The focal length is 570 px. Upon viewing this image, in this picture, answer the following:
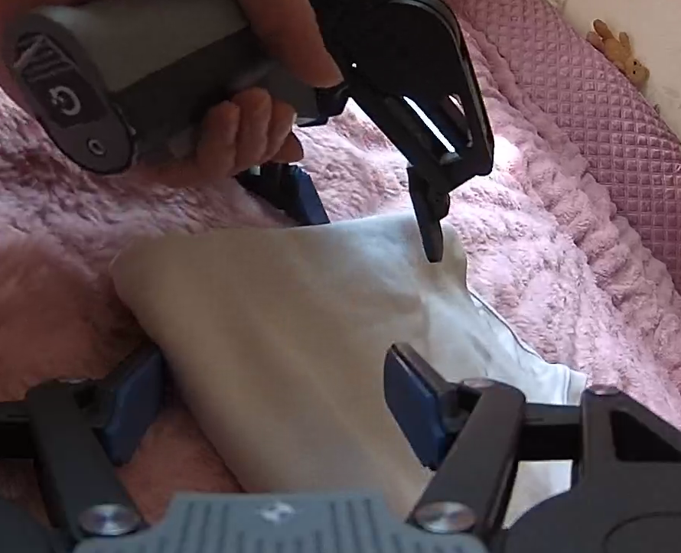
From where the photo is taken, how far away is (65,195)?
161 millimetres

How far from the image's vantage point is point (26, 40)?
101mm

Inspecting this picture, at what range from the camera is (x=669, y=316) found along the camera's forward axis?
4.703 ft

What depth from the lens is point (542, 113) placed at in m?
1.835

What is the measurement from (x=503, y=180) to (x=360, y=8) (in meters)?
0.979

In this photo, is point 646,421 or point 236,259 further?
point 236,259

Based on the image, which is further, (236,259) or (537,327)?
(537,327)

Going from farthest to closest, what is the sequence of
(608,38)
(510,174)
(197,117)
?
(608,38) > (510,174) > (197,117)

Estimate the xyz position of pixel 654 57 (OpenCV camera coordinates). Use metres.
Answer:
(1.275, -0.819, 1.917)

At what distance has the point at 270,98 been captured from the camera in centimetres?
16.8

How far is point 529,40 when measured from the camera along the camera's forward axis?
1893mm

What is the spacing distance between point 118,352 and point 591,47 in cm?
217.9

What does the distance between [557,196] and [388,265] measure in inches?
52.37

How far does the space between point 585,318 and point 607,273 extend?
0.721m

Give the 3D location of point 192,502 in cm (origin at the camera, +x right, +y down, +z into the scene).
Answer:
(-1.6, 2.6, 6.1)

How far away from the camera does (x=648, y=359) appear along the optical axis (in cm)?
112.7

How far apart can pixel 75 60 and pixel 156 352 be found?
0.233 feet

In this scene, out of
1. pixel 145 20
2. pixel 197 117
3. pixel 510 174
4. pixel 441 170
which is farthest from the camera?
pixel 510 174

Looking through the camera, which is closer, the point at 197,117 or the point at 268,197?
the point at 197,117

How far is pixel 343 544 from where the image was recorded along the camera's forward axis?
57 millimetres

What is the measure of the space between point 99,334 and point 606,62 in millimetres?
2154

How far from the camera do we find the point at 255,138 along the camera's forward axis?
0.158 metres

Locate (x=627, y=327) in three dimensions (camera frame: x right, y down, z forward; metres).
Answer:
(0.665, 0.131, 1.213)
